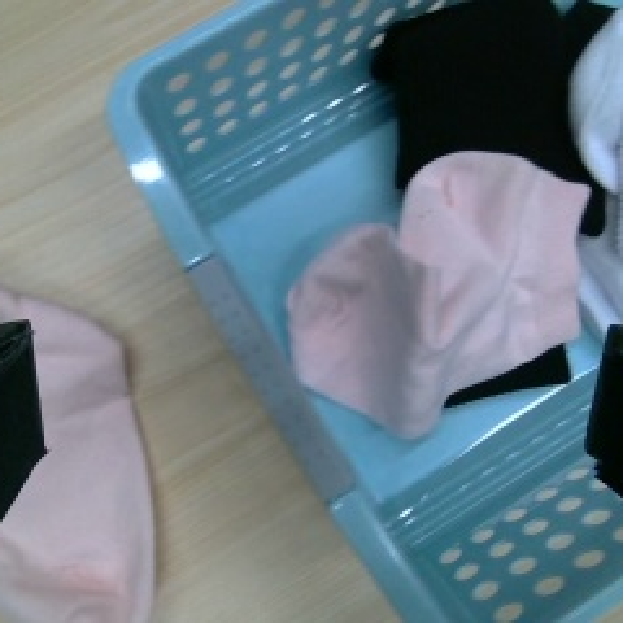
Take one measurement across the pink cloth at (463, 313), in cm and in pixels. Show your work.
Physical span ≈ 7.6 cm
Edge pixels: (403, 221), (502, 373)
Span in pixels = √((502 - 403)² + (373 - 221)²) = 181 px
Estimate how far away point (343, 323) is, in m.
0.238
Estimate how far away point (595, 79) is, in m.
0.221
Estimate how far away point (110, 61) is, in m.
0.263
